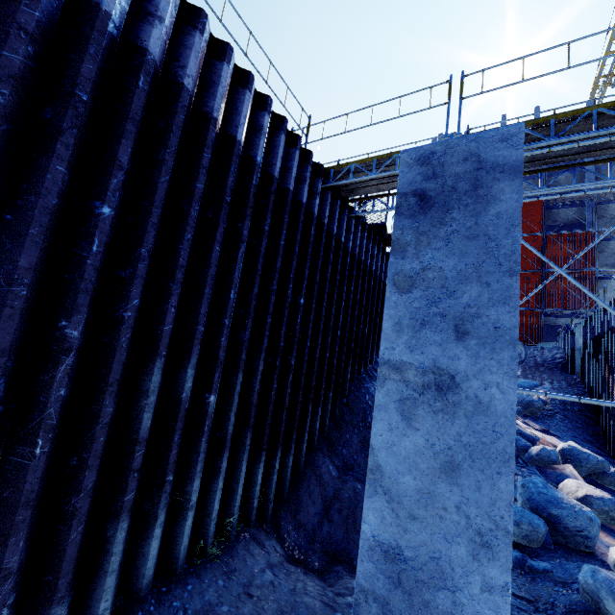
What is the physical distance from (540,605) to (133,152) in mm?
8172

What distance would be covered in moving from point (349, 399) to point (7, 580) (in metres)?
7.12

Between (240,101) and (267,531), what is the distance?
24.5ft

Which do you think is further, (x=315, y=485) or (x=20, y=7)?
(x=315, y=485)

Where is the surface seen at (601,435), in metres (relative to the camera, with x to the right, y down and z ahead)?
(13.08, 5.72, 13.70)

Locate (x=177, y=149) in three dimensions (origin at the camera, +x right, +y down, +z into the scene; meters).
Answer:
(-1.69, -2.06, 4.00)

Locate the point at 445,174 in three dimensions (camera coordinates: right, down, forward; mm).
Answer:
(748, -721, 1667)

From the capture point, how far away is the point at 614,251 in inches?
1277

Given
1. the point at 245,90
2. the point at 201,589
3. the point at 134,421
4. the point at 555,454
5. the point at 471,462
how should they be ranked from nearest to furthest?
the point at 471,462
the point at 134,421
the point at 201,589
the point at 245,90
the point at 555,454

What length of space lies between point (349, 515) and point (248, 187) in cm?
659

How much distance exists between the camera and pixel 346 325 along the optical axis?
864 centimetres

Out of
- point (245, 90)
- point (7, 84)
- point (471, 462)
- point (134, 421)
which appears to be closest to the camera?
point (471, 462)

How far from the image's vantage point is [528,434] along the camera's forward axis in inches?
478

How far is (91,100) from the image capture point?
318 centimetres

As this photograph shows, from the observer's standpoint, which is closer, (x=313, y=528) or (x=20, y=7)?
(x=20, y=7)

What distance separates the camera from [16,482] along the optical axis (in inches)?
109

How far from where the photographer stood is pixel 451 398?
142cm

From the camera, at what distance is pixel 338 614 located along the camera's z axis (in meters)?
4.04

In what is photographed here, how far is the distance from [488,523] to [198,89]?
218 inches

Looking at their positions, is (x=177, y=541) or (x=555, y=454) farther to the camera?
(x=555, y=454)

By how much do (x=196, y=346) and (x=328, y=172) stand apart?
17.4 ft

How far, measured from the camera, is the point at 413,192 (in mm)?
1737

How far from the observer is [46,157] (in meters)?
2.86
